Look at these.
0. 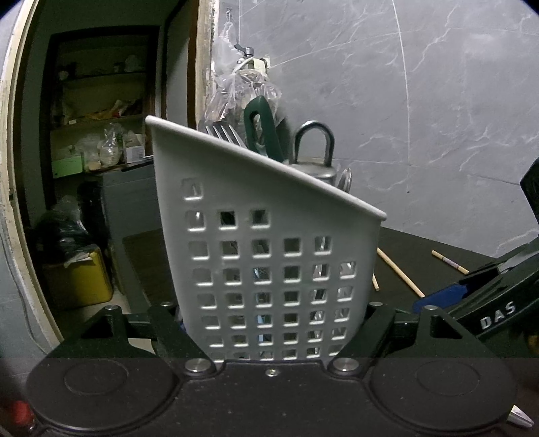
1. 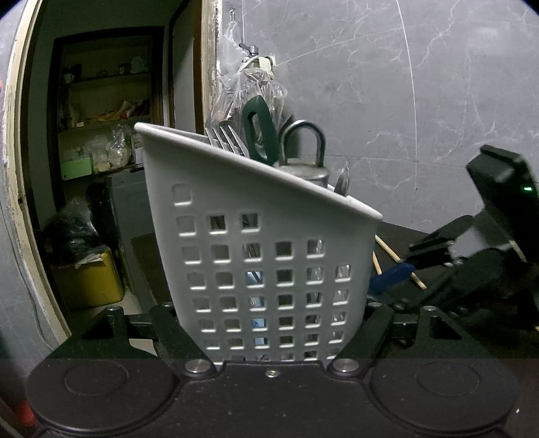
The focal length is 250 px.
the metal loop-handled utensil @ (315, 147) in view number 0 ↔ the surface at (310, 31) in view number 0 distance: 352 mm
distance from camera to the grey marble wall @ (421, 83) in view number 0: 376 mm
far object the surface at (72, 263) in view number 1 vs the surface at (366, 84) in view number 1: The surface at (72, 263) in view number 1
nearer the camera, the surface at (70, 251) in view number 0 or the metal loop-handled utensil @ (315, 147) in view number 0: The metal loop-handled utensil @ (315, 147) in view number 0
